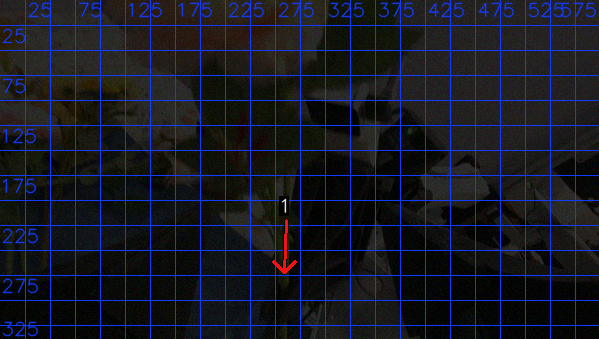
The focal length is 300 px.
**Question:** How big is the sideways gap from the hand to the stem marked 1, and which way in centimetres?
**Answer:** Left 0.8 cm.

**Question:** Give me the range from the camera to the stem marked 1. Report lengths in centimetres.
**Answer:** Approximately 19.4 cm.

